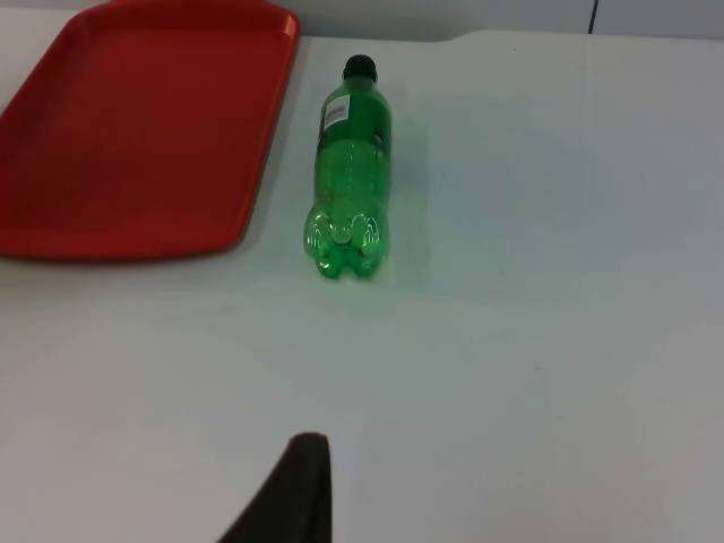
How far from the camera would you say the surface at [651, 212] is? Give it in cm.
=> Somewhere near 53.7 centimetres.
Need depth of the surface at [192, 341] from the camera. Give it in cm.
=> Estimated at 48.3 centimetres.
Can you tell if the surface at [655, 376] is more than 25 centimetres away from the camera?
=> Yes
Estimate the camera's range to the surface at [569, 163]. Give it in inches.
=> Maybe 22.8 inches.
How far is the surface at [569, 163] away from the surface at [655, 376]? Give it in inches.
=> roughly 8.3 inches
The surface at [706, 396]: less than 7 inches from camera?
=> No
